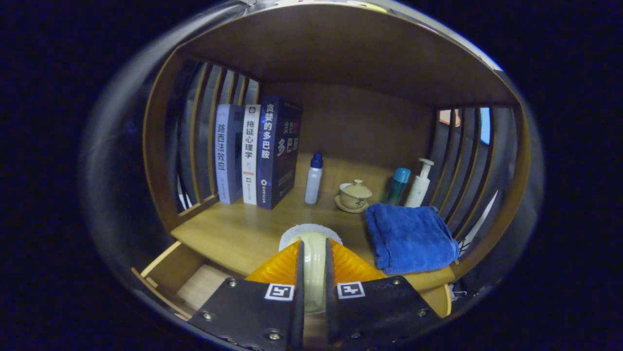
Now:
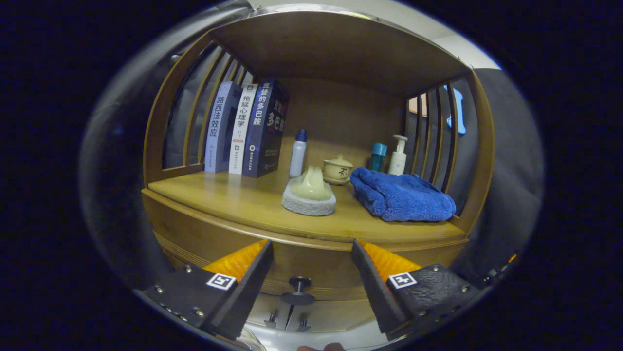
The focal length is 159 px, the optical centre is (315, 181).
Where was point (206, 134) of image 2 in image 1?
[214, 165]
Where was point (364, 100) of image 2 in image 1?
[388, 109]
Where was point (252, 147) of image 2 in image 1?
[263, 182]
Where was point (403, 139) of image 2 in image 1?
[428, 164]
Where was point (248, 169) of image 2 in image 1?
[262, 202]
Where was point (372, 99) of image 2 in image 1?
[397, 108]
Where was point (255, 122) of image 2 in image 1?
[263, 154]
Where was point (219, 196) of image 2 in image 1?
[237, 248]
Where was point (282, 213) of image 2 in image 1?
hidden
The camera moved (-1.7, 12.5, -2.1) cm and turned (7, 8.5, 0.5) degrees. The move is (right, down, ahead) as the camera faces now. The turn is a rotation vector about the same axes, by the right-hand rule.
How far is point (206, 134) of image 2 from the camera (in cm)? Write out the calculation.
In image 1: (214, 165)
Lens distortion: too large to triangulate
Estimated depth ≈ 29.3 cm
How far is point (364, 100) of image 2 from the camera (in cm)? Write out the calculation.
In image 1: (388, 109)
Lens distortion: too large to triangulate
Estimated depth ≈ 44.9 cm
